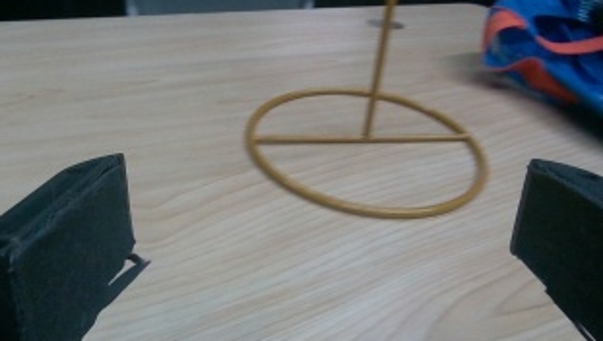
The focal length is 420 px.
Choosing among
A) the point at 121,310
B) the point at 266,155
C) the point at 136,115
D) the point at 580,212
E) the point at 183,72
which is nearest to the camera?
the point at 580,212

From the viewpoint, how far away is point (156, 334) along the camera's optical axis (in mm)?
156

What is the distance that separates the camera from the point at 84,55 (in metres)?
0.378

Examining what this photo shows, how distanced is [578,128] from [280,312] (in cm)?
30.1

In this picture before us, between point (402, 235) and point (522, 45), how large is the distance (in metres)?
0.258

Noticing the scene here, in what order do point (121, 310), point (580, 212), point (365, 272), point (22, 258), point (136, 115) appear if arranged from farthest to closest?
point (136, 115), point (365, 272), point (121, 310), point (580, 212), point (22, 258)

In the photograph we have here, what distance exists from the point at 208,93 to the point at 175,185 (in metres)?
0.121

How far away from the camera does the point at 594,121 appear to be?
357 millimetres

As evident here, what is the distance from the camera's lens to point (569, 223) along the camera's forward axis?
83 millimetres

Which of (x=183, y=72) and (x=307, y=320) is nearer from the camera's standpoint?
(x=307, y=320)

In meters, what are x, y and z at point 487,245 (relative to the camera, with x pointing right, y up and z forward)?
(0.093, -0.037, 0.215)

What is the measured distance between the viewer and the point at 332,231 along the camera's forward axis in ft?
0.698

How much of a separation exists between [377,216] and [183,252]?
0.101 m

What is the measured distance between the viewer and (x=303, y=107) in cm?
32.7

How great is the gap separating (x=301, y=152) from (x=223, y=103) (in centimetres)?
8.6

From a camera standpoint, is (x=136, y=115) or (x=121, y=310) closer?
(x=121, y=310)

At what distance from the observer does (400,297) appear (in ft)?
0.599

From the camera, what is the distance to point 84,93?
311mm

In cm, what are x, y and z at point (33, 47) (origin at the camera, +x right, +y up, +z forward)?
(-25.3, 11.6, 38.1)

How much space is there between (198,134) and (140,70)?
0.124m

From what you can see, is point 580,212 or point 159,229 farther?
point 159,229

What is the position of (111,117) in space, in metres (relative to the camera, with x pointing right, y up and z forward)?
(-0.133, 0.037, 0.287)

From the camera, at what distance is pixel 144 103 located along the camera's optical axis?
0.308 m
